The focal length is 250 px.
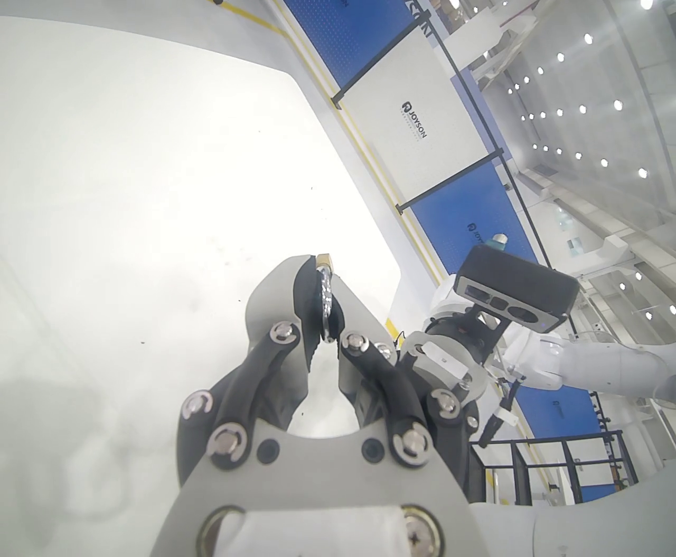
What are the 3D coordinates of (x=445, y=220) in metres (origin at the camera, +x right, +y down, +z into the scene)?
(1.303, -0.639, 2.786)

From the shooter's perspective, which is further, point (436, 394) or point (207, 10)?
point (207, 10)

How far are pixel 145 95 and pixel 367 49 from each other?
2.846 metres

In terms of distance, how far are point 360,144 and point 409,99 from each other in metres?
0.623

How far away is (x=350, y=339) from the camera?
0.306 ft

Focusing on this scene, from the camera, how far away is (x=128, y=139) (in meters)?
0.243

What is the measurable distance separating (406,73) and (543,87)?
164.59 inches

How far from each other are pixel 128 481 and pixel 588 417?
4.590 metres

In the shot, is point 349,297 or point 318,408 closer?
point 349,297

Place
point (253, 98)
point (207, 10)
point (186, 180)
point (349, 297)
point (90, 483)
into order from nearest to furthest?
point (349, 297)
point (90, 483)
point (186, 180)
point (253, 98)
point (207, 10)

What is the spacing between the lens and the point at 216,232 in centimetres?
28.7

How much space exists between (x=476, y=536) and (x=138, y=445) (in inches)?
8.85

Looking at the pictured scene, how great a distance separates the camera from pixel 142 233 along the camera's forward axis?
0.226 m

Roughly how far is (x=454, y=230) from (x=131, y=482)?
3119 millimetres

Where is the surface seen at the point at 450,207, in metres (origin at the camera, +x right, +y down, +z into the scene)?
(1.315, -0.768, 2.698)

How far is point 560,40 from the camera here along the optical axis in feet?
11.999

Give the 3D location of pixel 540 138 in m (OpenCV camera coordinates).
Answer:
(4.186, -2.765, 4.700)

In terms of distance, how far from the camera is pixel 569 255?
4208mm

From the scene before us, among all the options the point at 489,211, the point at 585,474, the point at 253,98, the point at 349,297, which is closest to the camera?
the point at 349,297

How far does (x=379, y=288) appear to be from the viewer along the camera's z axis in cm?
58.1

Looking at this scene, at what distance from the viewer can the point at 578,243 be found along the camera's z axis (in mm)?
4136

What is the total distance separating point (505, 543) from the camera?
324 millimetres
